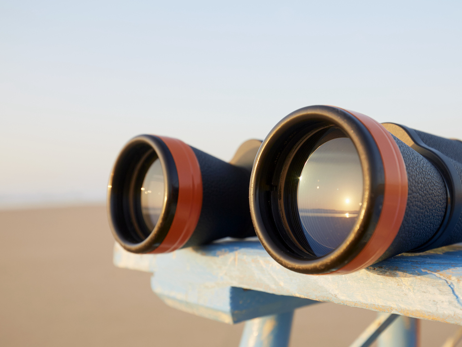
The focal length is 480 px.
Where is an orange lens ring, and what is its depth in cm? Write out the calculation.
Position in the image: (389, 197)
Opposite edges: (371, 264), (389, 132)
Apparent span = √((389 - 371)² + (264 - 132)²) = 133 px
Physical span ≈ 4.5 cm
Distance from the camera = focal length × physical span / apparent span = 480 × 4.5 / 133 = 16.2 cm
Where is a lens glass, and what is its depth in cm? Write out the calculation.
Position in the image: (330, 195)
Opposite edges: (321, 255), (339, 138)
Apparent span = √((339 - 321)² + (255 - 138)²) = 118 px
Physical span ≈ 5.0 cm
Distance from the camera = focal length × physical span / apparent span = 480 × 5.0 / 118 = 20.3 cm
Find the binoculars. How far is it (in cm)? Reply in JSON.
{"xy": [309, 194], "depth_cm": 20.8}
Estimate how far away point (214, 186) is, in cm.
26.0
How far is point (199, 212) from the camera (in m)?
0.25
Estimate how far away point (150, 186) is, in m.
0.28
